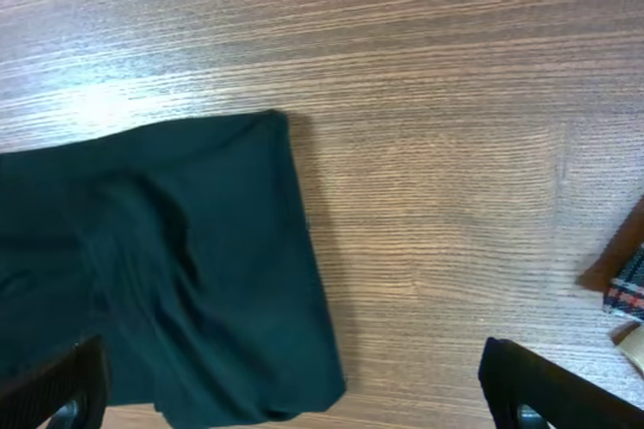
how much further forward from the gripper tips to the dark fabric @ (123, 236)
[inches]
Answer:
6.1 inches.
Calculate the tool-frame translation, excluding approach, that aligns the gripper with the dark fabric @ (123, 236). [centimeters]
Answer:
12.1 centimeters to the left / 4.9 centimeters down.
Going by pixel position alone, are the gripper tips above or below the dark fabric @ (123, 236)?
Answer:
Below.
